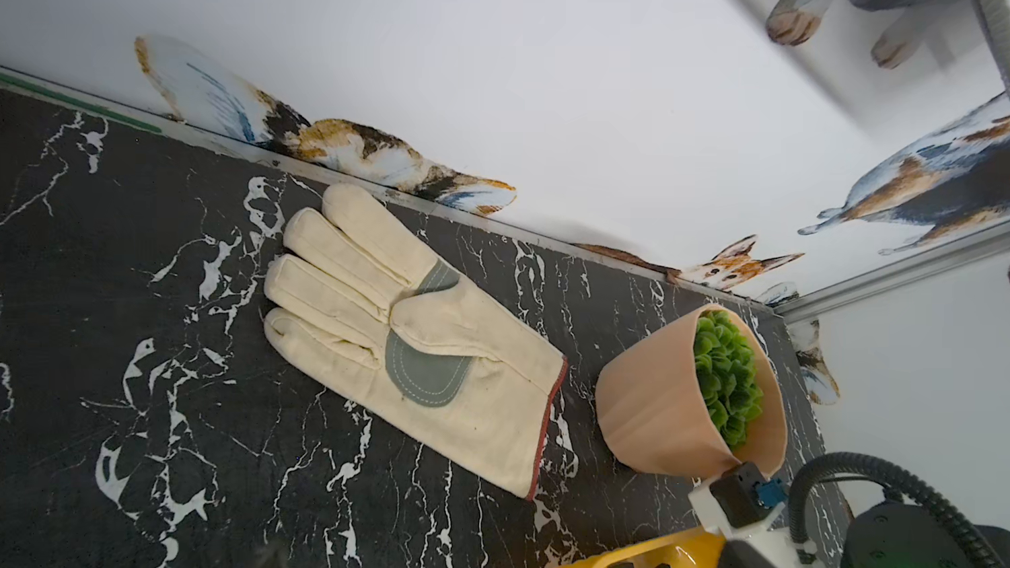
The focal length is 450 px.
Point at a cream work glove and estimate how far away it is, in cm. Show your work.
Location: (381, 322)
Edge pixels: (284, 241), (541, 453)
Apparent size = sqrt((541 - 284)^2 + (453 - 241)^2) = 333 px
Actual size: about 24.3 cm
Depth = focal length * actual size / apparent size = 450 * 24.3 / 333 = 32.8 cm
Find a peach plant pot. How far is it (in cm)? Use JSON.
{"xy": [651, 408], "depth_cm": 37.1}
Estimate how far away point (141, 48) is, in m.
0.271
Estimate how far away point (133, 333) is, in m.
0.246
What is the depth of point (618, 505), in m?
0.417
